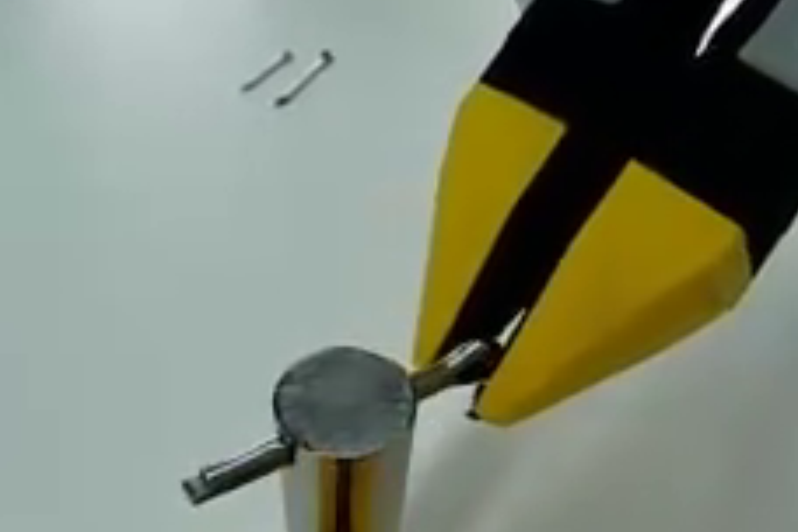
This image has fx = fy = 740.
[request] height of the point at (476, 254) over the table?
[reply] 7.1 cm
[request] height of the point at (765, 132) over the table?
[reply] 9.9 cm
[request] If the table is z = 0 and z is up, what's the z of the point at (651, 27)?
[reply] 10.2 cm
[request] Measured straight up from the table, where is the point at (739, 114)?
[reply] 9.9 cm
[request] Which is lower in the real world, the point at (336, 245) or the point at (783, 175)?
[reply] The point at (336, 245)
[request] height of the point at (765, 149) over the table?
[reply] 9.7 cm
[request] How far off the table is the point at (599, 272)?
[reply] 7.7 cm
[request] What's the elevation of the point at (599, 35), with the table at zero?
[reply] 10.0 cm
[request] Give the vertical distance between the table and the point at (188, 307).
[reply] 0.0 cm
